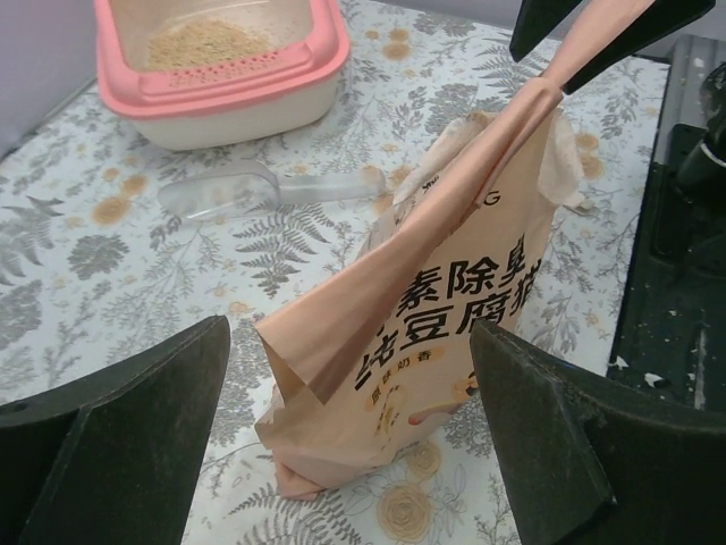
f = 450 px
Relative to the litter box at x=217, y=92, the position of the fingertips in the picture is lower.
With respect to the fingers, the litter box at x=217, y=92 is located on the left.
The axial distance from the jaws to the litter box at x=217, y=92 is 35 centimeters.
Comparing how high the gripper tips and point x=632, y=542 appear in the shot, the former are higher.
